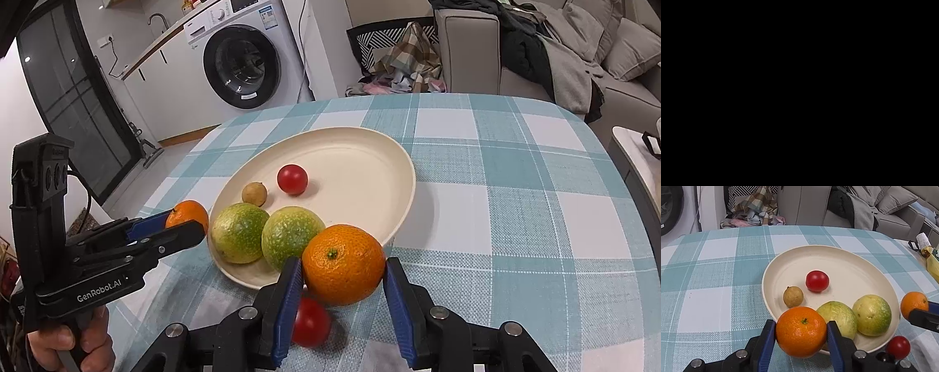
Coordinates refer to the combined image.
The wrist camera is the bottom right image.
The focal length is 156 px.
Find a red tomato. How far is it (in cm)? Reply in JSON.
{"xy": [817, 281], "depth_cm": 23.3}
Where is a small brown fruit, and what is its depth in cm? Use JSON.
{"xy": [793, 296], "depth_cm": 20.8}
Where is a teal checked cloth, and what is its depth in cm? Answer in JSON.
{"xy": [704, 282], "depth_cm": 23.6}
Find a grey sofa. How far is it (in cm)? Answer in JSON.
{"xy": [804, 200], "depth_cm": 89.8}
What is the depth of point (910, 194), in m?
1.15
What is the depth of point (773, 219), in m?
1.33
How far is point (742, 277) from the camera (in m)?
0.26
